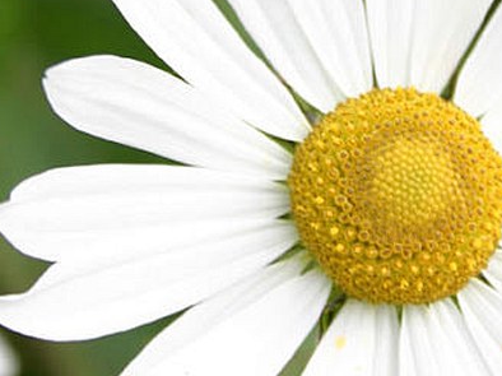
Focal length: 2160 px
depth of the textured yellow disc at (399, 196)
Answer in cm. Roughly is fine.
18
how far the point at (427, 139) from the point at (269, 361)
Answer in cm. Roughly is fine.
2
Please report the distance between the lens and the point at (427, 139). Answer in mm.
185
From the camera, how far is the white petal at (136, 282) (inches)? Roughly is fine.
7
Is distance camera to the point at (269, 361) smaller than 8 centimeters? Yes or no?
No.
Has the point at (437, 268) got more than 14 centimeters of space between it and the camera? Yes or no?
Yes.
